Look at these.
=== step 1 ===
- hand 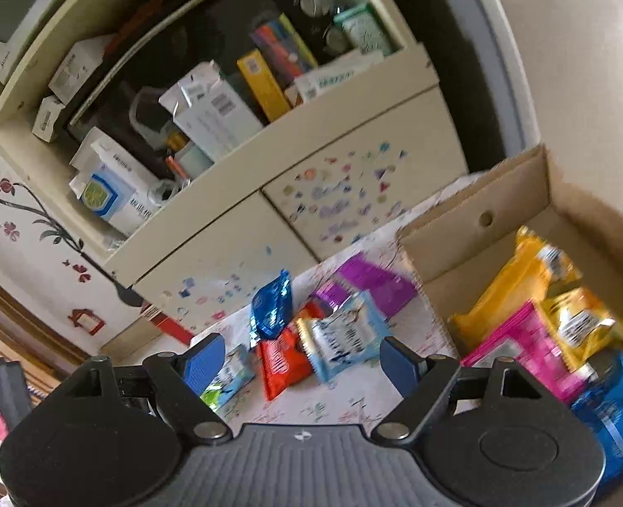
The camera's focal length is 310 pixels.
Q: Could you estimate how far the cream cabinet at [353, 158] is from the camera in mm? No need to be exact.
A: 371 millimeters.
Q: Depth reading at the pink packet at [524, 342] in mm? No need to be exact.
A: 161 millimeters.
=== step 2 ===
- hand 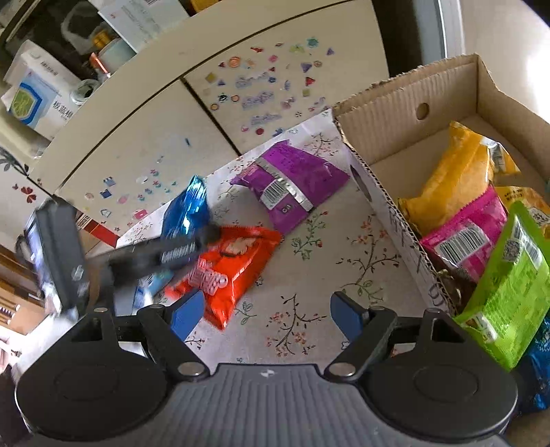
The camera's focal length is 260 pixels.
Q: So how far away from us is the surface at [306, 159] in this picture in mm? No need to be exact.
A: 259 millimeters.
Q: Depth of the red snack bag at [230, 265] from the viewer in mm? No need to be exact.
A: 225 millimeters.
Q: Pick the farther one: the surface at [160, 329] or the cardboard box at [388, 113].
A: The cardboard box at [388, 113].
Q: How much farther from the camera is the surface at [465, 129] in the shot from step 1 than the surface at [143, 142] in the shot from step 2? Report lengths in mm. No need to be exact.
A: 120 millimeters.
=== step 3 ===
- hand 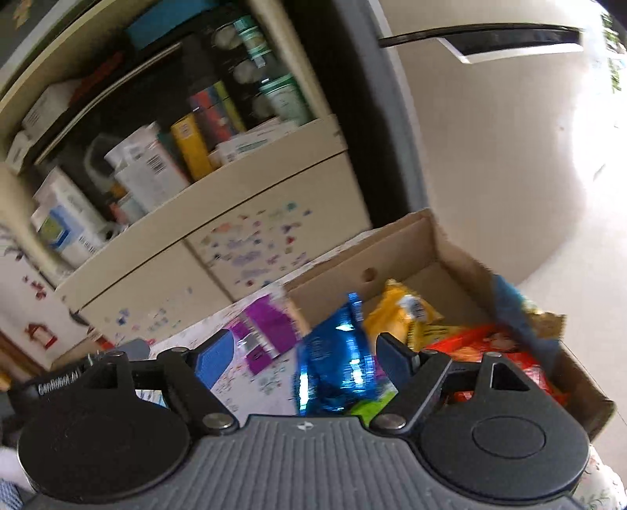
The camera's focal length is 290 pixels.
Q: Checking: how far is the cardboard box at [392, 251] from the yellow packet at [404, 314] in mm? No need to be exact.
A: 90 millimeters.
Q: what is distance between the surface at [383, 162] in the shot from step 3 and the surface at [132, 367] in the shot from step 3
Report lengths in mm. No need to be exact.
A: 481 millimeters.
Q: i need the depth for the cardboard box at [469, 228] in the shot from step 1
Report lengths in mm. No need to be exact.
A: 275 millimeters.
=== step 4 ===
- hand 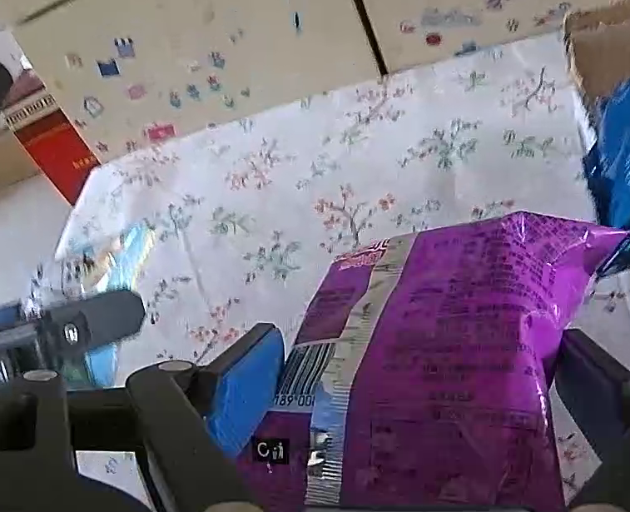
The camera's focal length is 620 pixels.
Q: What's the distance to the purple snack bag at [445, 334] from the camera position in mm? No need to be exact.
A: 116 millimeters.
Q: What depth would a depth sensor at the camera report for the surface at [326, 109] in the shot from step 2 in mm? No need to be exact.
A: 330 millimeters.
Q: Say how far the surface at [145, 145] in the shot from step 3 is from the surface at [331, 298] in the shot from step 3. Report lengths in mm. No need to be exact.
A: 305 millimeters.
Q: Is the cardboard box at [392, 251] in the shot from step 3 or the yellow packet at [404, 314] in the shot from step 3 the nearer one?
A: The yellow packet.
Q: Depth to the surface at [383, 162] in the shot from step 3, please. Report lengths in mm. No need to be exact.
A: 466 millimeters.
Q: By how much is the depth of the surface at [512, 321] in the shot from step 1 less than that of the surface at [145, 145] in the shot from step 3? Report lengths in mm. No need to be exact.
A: 130 millimeters.
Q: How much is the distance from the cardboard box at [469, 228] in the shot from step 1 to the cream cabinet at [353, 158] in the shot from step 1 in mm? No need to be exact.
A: 169 millimeters.
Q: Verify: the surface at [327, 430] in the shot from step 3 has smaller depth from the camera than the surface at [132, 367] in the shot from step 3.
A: Yes.
